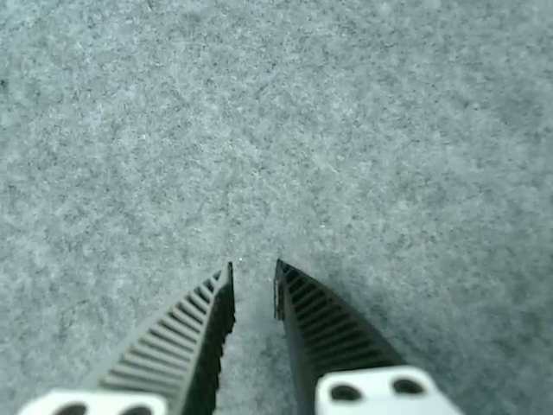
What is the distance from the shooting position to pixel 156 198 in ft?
0.589

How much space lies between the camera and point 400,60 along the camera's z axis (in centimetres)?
18.6

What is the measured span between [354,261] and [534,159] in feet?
0.297

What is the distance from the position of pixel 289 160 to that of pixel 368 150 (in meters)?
0.036

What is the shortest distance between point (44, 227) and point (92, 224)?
0.023 meters

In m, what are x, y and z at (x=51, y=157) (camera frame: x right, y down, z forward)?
(-0.103, -0.021, 0.188)

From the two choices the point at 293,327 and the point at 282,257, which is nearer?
the point at 293,327

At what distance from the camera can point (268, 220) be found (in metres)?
0.173

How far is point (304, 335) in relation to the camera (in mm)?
94

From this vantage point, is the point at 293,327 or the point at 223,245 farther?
the point at 223,245

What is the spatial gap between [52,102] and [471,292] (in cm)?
21.1

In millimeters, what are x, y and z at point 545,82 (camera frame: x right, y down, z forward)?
(127, -54, 179)

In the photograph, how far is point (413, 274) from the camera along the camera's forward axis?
0.538 ft

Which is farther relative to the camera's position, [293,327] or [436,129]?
[436,129]

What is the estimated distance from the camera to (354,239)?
16.9cm

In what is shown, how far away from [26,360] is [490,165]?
8.51 inches

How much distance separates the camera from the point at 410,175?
173 millimetres

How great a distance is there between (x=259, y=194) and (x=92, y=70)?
0.107m

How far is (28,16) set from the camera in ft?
0.681

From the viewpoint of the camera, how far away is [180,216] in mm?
177

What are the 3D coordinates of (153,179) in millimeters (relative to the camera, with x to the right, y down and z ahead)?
(-53, -11, 182)
